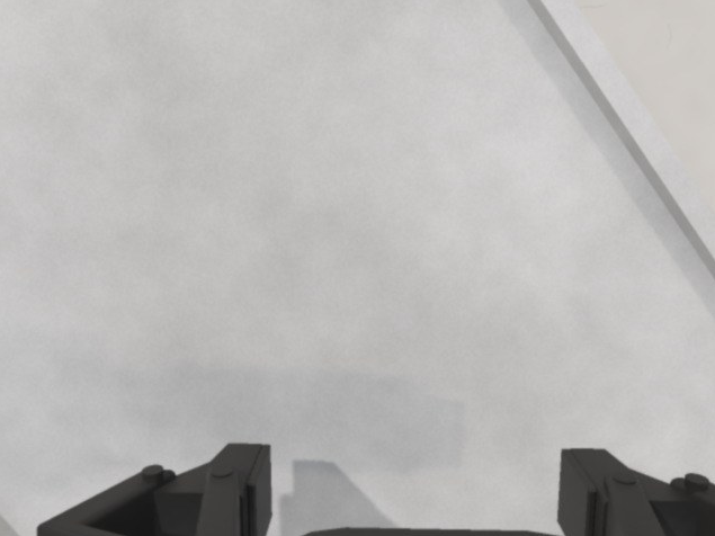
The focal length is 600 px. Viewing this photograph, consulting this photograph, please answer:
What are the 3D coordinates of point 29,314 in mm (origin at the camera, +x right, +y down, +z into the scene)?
(-91, 13, 166)

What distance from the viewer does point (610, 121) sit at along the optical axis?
0.156 metres

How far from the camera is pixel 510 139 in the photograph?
0.519ft

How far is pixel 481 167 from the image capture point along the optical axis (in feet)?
0.523

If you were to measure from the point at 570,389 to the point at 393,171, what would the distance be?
79 millimetres

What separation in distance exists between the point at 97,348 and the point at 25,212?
0.136 feet

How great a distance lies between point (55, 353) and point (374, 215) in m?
0.097

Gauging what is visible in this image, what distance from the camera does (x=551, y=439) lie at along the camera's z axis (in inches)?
6.76

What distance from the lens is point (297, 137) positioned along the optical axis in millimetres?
158

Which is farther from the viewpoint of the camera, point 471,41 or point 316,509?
point 316,509

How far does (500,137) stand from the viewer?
0.519 feet

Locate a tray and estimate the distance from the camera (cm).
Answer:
(341,257), 16.3 cm

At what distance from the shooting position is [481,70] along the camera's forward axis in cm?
15.6

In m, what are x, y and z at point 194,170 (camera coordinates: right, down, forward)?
(-0.043, -0.026, 0.160)

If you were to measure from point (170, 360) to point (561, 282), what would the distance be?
11.0cm

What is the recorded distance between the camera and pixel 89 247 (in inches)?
6.42
